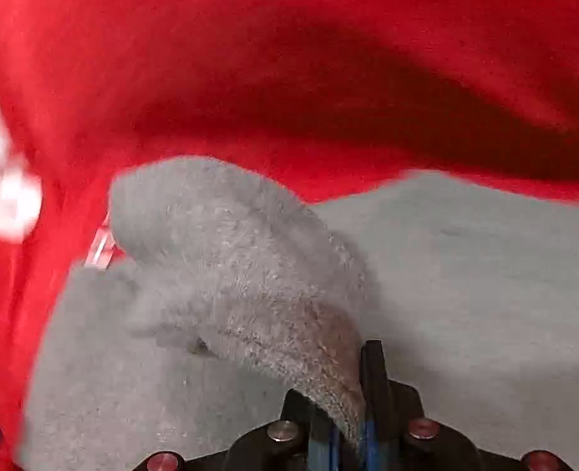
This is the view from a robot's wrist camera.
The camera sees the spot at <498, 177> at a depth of 23.1 cm.
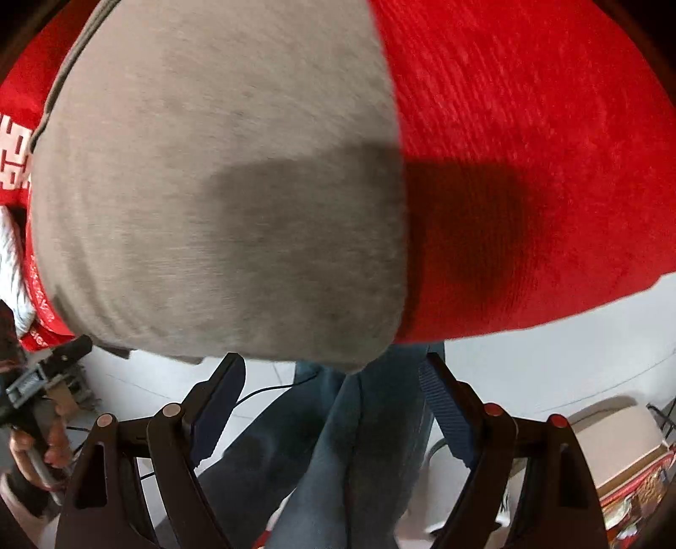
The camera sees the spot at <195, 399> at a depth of 8.1 cm.
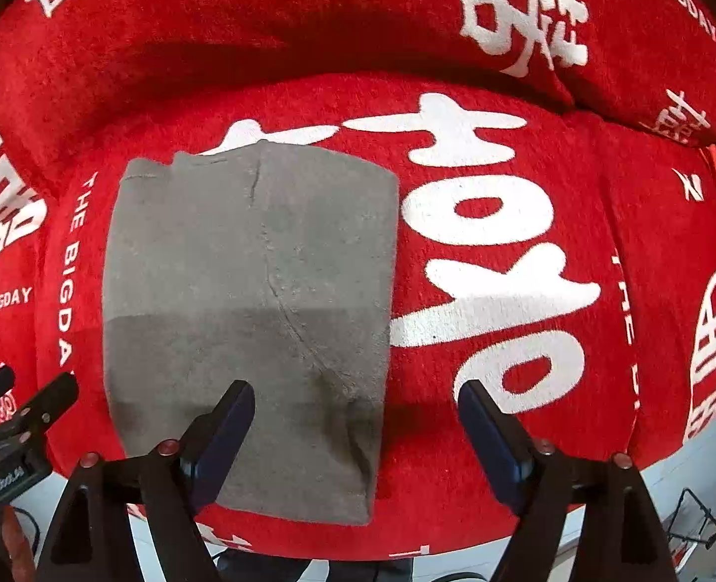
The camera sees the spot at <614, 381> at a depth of 19.7 cm.
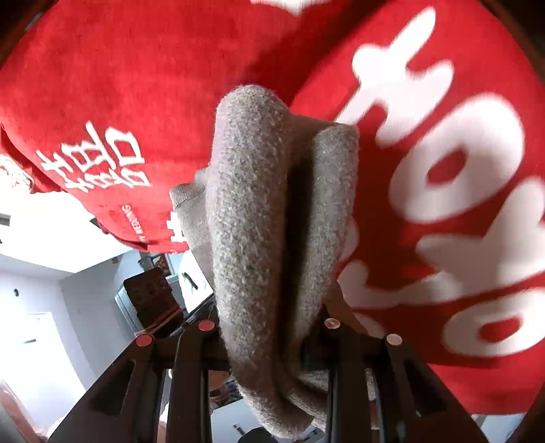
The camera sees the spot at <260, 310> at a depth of 6.3 cm.
